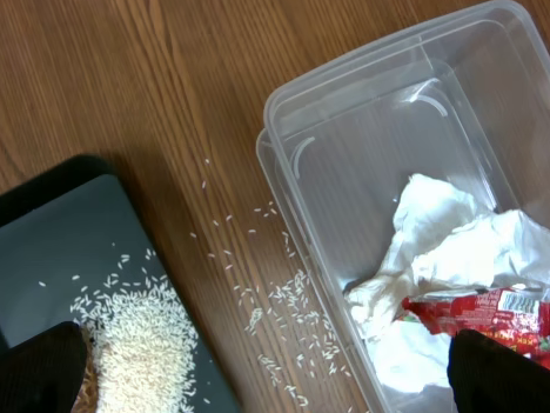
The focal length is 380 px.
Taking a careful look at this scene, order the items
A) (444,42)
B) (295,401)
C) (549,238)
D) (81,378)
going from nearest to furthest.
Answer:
1. (81,378)
2. (444,42)
3. (549,238)
4. (295,401)

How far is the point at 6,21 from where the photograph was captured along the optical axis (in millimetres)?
339

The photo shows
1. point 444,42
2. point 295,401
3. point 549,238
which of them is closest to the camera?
point 444,42

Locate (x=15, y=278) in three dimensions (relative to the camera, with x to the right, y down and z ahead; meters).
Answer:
(-0.219, 0.061, 0.317)

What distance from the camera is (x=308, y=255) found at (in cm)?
33.2

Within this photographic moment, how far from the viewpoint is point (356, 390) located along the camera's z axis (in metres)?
0.328

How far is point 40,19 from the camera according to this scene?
1.116ft

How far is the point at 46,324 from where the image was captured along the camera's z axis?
315 mm

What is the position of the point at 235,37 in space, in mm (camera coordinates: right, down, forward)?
(-36, -154, 347)

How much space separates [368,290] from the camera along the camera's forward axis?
11.94 inches

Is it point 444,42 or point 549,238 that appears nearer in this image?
point 444,42

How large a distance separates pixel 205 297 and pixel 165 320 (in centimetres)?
3.8

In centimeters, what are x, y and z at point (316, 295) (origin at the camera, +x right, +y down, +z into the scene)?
(3.6, 7.8, 33.1)

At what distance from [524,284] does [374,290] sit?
0.394ft

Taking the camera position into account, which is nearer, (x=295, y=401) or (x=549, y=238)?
(x=549, y=238)

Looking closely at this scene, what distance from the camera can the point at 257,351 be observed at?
32.6 cm

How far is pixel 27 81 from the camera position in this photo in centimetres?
33.5

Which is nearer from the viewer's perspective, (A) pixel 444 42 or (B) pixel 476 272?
(A) pixel 444 42

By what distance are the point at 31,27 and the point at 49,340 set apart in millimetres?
364

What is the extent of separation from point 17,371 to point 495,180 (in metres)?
0.368

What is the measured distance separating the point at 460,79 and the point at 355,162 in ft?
0.387

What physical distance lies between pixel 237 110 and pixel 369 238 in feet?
0.532

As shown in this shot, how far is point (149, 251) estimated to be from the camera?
0.322 m
